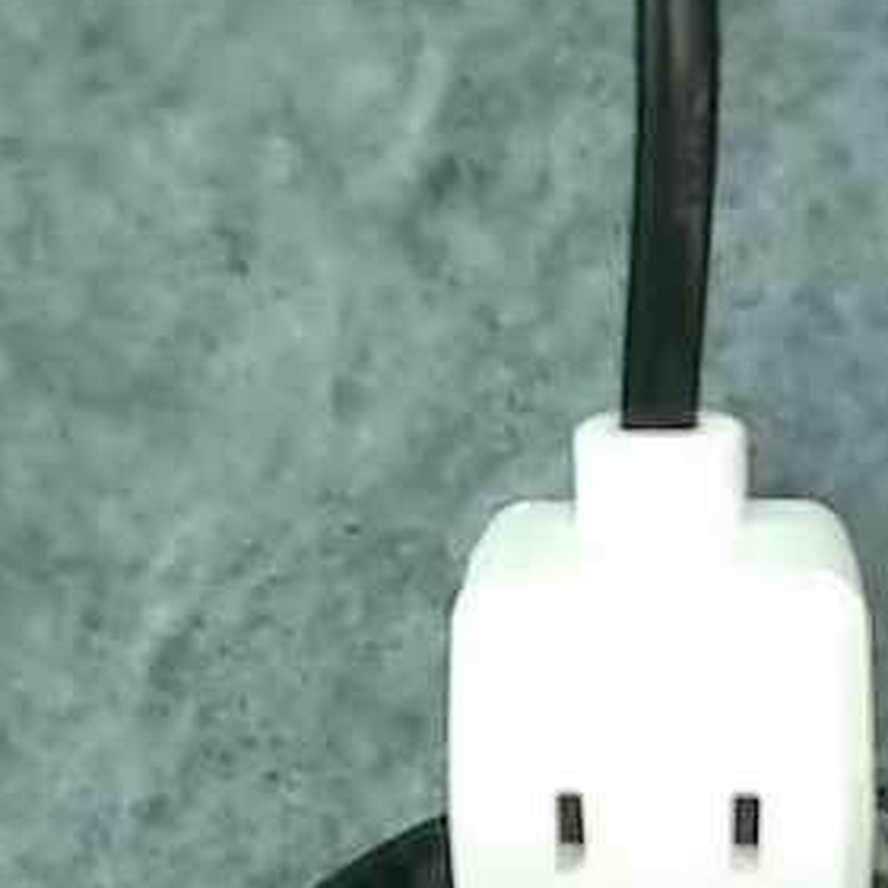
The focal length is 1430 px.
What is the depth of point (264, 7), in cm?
10.3
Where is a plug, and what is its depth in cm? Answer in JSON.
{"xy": [661, 743], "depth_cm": 10.2}
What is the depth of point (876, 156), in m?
0.105
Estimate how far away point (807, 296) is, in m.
0.110
